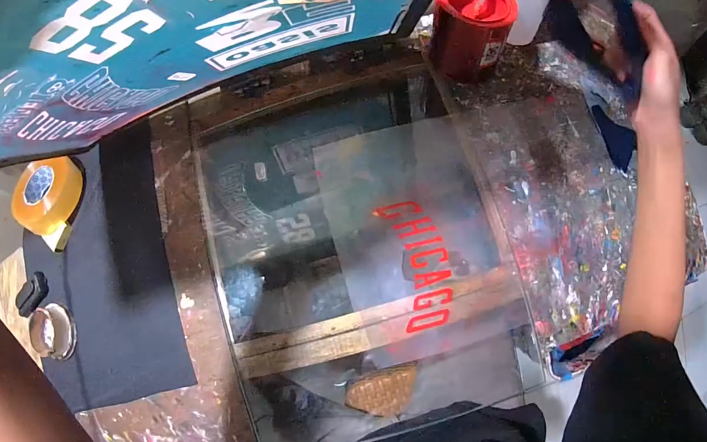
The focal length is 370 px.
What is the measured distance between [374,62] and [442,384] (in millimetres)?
519

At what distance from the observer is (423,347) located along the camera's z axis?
0.429 meters

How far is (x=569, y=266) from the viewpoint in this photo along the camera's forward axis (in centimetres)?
44.2

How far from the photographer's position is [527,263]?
44.8 centimetres

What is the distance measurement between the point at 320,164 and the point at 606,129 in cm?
52.6

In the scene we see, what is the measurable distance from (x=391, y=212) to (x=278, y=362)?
0.248 meters

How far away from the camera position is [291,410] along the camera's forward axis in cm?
42.8

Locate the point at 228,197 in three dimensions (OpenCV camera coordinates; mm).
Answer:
(-250, -52, 706)

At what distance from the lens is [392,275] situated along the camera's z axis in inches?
18.05

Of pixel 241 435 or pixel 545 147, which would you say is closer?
pixel 241 435

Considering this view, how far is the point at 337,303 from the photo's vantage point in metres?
0.458

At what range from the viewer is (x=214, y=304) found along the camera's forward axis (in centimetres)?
46.4

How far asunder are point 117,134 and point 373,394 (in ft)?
2.149

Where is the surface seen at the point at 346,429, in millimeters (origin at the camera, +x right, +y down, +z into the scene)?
(-9, 335, 521)

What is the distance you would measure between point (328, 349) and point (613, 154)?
0.533 m

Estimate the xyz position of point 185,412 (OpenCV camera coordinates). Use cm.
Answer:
(-24.2, 27.3, 43.2)

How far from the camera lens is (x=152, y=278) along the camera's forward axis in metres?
0.477

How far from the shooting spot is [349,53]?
0.529 m

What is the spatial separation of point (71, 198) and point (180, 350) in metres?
0.356
